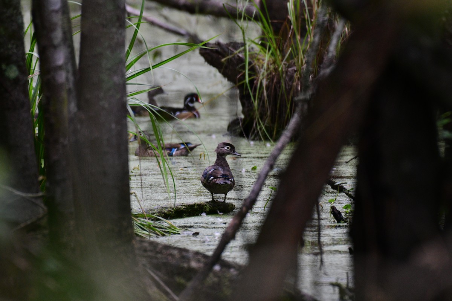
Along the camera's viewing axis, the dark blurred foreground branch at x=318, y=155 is 6 feet out.
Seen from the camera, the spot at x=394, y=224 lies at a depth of 6 feet.
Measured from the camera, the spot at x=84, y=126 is 7 feet away.
